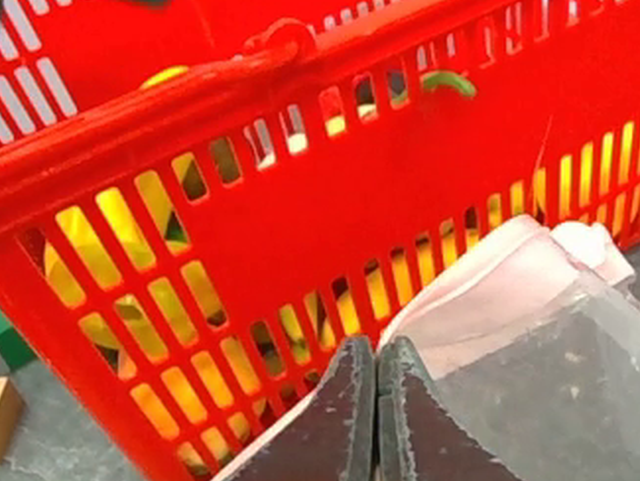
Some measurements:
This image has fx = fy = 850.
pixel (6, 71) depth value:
0.56 meters.
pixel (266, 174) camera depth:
0.34 meters.
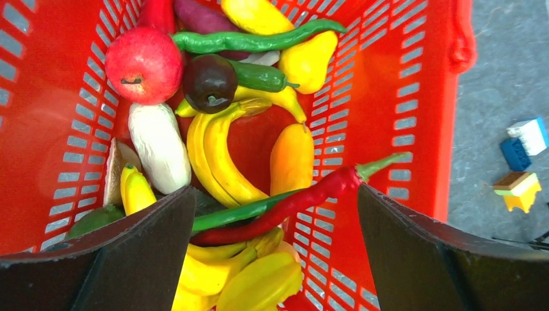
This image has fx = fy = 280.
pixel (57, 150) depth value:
0.23 meters.
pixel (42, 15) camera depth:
0.18 meters.
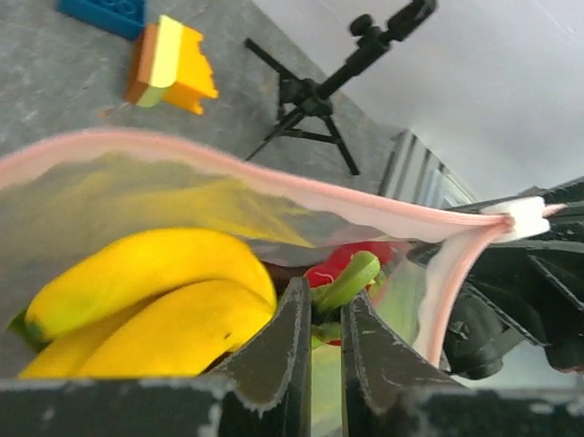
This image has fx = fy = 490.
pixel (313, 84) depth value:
0.45 meters.
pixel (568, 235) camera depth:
0.13 meters.
